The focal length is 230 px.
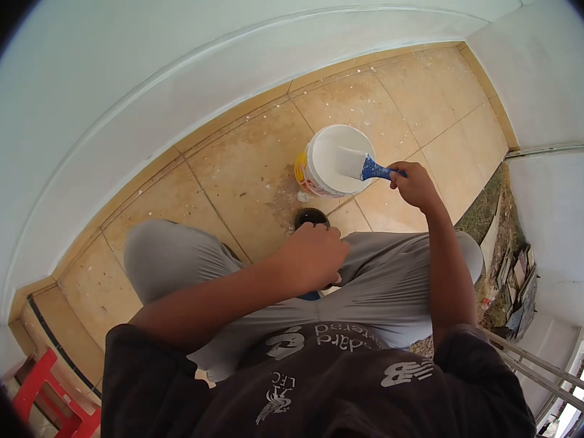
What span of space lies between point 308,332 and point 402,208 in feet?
2.168

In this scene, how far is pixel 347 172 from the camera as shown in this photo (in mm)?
511

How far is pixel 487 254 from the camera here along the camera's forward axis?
1.040 meters

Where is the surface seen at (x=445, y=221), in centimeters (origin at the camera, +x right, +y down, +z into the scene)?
(25.7, 0.3, 31.3)

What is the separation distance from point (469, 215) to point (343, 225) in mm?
845

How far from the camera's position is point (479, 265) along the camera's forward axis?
0.341 m

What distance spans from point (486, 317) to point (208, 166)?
200.0 cm

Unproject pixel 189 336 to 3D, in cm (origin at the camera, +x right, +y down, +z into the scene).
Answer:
(-13.2, 14.6, 23.5)

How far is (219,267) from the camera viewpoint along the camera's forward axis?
32.0 cm

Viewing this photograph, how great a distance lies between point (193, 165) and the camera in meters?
0.640

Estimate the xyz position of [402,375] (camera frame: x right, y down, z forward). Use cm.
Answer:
(11.4, 16.5, 17.3)

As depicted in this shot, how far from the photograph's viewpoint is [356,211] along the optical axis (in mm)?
749

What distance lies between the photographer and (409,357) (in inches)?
8.19

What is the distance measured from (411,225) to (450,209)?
26.4cm

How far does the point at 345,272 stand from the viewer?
0.522 metres

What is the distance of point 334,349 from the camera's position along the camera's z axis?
254 millimetres
